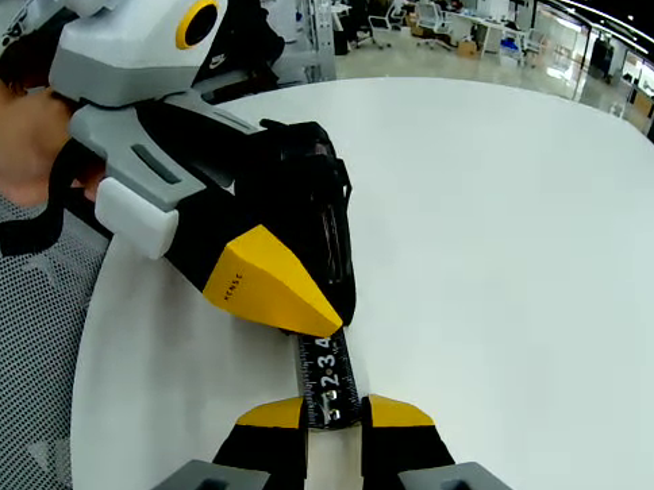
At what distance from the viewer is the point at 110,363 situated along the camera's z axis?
0.14m

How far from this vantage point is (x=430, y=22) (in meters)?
3.06

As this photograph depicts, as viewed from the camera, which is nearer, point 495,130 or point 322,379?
point 322,379

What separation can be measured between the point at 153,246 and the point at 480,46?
4413 mm

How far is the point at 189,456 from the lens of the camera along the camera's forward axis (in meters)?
0.11

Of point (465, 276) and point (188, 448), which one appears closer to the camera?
point (188, 448)

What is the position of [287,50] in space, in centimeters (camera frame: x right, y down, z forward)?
(-16.3, -76.5, 92.8)

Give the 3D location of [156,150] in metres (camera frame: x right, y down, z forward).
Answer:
(-0.075, -0.042, 0.105)

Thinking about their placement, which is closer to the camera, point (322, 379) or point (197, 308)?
point (322, 379)

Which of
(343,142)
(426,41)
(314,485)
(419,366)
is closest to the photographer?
(314,485)

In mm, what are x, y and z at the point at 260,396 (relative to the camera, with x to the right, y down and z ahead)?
(-35, 76, 128)

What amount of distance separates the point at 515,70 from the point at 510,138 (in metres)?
3.90

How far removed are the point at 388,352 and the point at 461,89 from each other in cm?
41.5

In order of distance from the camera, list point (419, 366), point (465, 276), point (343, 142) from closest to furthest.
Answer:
point (419, 366), point (465, 276), point (343, 142)

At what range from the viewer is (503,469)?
0.282 ft

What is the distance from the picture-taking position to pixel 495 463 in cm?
8.9

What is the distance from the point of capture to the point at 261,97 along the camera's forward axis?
1.337ft

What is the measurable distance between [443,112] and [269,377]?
319 millimetres

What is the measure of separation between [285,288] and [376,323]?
0.07 meters

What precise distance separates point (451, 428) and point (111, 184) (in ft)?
0.59

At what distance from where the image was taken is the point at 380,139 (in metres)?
0.25

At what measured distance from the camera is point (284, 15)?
0.92 m

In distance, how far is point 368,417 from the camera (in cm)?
8.4
